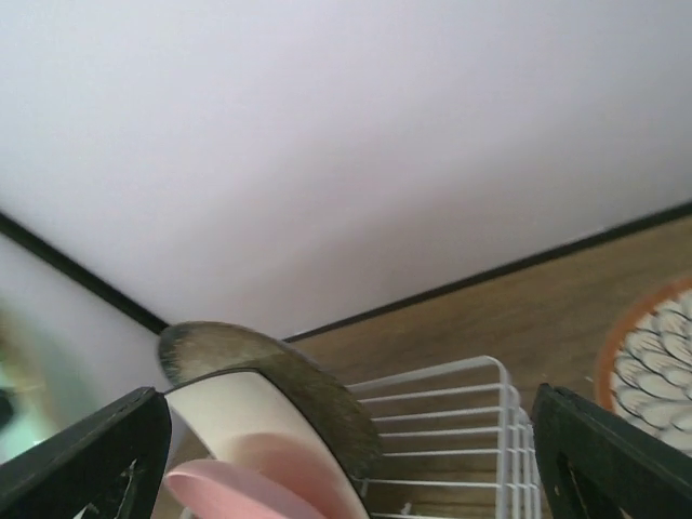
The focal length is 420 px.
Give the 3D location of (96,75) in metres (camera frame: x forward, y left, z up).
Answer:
(0.539, 0.319, 0.238)

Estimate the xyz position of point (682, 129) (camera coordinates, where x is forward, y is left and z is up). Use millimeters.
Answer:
(415, -337, 129)

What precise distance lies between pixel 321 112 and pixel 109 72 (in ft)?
0.923

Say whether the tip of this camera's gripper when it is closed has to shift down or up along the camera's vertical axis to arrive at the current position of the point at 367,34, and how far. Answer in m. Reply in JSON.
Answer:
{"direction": "up", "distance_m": 0.262}

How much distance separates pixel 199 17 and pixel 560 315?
511mm

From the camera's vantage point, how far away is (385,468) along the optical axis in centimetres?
48.5

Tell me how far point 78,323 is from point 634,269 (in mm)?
977

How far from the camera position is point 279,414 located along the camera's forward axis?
0.387m

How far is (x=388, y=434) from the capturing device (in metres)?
0.515

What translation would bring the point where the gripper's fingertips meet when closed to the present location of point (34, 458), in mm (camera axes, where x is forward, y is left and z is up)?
(-33, 47, 5)

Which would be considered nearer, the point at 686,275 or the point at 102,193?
the point at 686,275

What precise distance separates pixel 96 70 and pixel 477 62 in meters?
0.468

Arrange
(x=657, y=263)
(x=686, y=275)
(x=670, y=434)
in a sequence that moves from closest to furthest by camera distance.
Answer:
(x=670, y=434) → (x=686, y=275) → (x=657, y=263)

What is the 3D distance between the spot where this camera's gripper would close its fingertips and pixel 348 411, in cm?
31.4

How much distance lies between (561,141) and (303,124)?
295 millimetres

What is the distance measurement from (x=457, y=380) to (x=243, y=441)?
254mm

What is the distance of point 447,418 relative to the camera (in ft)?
1.554

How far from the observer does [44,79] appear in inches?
22.30

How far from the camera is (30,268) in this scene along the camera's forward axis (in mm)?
848

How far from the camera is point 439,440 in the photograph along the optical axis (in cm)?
46.1

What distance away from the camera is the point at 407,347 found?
59.6cm

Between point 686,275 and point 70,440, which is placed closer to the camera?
point 70,440

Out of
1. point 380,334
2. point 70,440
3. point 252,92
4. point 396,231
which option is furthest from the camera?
point 380,334

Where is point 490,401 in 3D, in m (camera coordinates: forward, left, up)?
(0.451, -0.157, -0.153)

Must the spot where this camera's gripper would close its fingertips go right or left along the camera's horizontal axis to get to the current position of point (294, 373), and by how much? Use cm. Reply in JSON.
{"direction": "left", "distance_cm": 4.7}

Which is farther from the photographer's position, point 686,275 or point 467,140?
point 467,140

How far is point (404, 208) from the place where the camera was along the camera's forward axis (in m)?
0.572
